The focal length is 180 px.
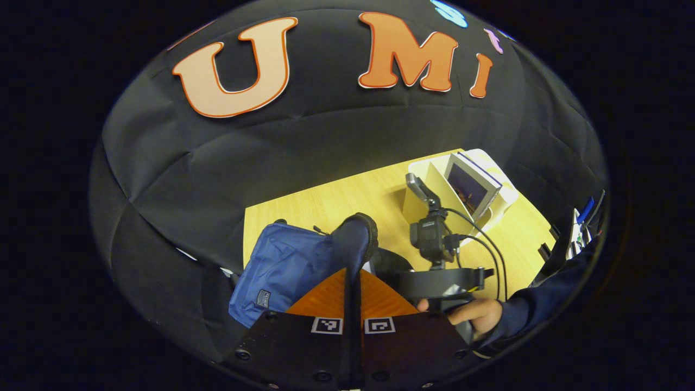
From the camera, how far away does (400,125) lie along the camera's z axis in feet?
1.820

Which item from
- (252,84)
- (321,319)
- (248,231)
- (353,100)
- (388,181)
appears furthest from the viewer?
(388,181)

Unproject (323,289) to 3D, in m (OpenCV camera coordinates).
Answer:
(-0.015, 0.070, 0.103)

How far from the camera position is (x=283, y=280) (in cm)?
33.4

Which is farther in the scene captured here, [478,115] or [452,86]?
[478,115]

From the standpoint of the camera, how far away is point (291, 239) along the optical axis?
16.03 inches

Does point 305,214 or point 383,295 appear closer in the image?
point 383,295

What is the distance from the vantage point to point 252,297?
0.979ft

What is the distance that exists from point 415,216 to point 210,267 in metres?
0.845

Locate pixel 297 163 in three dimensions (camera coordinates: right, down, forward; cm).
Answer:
(-16.5, -14.0, 56.6)

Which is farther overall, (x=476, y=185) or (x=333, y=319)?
(x=476, y=185)

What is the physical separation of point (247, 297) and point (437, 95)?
0.917 meters

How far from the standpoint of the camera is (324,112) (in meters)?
0.436

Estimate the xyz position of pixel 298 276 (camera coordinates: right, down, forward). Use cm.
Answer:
(-10.5, 19.5, 34.2)

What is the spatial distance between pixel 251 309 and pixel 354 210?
47.7 centimetres

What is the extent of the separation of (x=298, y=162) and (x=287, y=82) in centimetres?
30.4

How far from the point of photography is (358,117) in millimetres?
480

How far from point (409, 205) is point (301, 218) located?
0.370 metres

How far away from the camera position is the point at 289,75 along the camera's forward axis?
30.2cm

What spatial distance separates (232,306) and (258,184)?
467mm

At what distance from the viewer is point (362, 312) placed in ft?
0.252

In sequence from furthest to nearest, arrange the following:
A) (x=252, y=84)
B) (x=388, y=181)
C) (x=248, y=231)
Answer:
(x=388, y=181)
(x=248, y=231)
(x=252, y=84)

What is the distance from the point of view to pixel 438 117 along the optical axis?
0.561m
